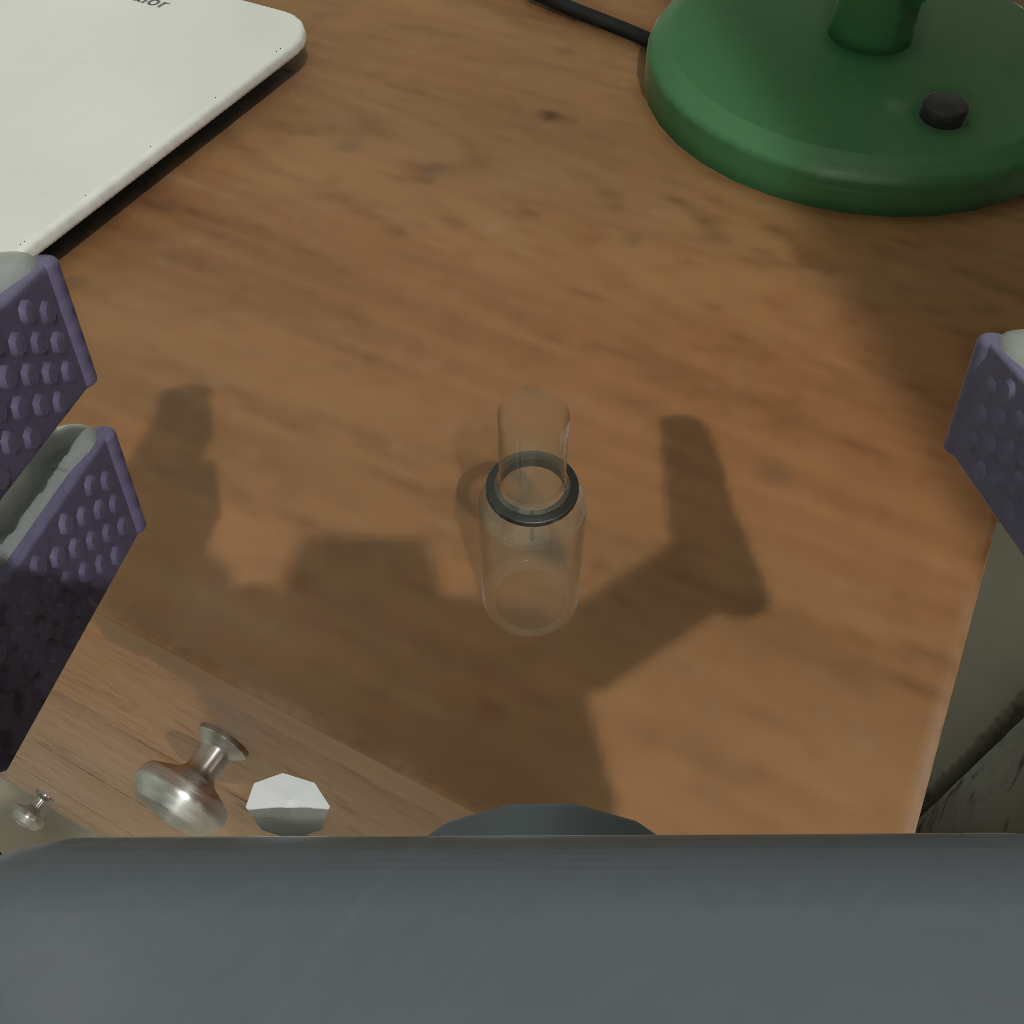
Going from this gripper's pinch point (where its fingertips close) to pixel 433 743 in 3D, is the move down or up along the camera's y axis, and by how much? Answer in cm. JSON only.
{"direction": "down", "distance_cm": 6.9}

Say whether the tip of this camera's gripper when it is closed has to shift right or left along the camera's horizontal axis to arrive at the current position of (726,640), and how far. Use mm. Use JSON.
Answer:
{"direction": "right", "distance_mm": 50}

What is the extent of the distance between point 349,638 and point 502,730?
0.04 metres

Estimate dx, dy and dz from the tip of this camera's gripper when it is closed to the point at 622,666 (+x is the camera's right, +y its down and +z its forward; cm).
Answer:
(2.4, 5.4, 9.1)

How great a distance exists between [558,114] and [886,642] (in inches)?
9.74

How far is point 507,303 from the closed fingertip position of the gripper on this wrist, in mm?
177

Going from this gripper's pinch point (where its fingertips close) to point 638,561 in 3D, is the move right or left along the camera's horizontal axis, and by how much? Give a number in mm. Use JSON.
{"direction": "right", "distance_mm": 30}

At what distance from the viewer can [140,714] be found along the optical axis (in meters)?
0.37

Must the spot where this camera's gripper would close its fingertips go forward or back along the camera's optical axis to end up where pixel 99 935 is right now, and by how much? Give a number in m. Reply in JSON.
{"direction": "back", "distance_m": 0.110}

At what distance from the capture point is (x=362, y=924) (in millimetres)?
22

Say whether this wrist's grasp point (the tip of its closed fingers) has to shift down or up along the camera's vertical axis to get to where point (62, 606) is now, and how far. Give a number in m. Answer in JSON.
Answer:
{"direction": "down", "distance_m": 0.029}

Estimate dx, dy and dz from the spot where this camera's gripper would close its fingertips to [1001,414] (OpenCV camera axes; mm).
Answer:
(60, 4, -13)

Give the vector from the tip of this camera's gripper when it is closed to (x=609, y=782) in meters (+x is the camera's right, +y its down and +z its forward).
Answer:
(0.019, 0.077, 0.074)

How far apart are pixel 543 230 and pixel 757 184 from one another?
0.08 metres

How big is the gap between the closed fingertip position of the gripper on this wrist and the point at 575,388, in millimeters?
149

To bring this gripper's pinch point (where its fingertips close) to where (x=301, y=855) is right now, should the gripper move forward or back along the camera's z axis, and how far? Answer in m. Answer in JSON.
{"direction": "back", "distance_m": 0.108}

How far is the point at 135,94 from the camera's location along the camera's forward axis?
0.34 meters

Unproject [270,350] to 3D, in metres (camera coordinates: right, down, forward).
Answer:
(-0.075, -0.050, 0.289)

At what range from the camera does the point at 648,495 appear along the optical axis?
0.25m

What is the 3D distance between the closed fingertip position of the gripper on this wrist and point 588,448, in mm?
134
